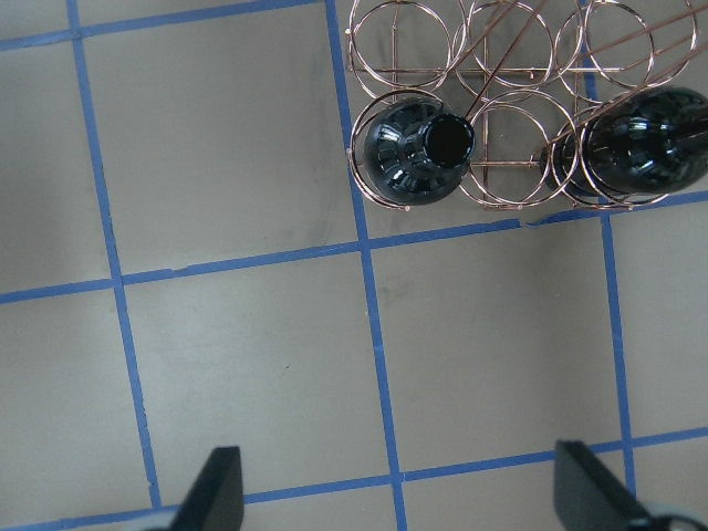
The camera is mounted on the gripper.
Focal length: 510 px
Q: distance from camera to the spot at pixel [144, 502]?
A. 527mm
B. 1125mm
A: A
Q: Of the two, the spot at pixel [618, 399] and the spot at pixel [573, 187], which one is farther back?
A. the spot at pixel [573, 187]
B. the spot at pixel [618, 399]
A: B
Q: The spot at pixel [144, 502] from the spot at pixel [51, 110], distance?
A. 107mm
B. 259mm
C. 402mm
D. 167mm
A: C
Q: What's the spatial distance between the spot at pixel [65, 503] and the spot at pixel [118, 427]?
A. 101mm
B. 63mm
C. 160mm
A: A
